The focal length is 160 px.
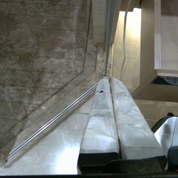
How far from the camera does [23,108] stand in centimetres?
73.4

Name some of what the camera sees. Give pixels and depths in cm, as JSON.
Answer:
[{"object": "metal rail", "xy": [48, 123], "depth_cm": 70.4}]

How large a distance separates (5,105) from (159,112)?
0.715 metres

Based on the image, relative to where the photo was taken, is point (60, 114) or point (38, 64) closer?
point (60, 114)

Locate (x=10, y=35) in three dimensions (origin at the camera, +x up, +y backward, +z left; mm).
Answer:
(278, -859, 416)

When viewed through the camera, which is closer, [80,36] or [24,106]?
[24,106]

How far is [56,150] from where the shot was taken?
2.288 ft

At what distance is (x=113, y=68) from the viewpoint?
2.663 feet

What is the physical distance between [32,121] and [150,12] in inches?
24.51

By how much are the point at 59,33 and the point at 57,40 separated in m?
0.044

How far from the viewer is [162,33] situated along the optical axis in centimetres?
55.3

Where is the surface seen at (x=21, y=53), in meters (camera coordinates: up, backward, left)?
(0.177, -0.822, 0.341)

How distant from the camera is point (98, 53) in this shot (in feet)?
2.648

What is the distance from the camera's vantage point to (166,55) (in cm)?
53.2

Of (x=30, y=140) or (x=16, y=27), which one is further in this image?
(x=16, y=27)

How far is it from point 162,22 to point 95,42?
337 mm

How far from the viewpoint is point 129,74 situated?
803mm

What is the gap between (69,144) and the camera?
70.3 centimetres
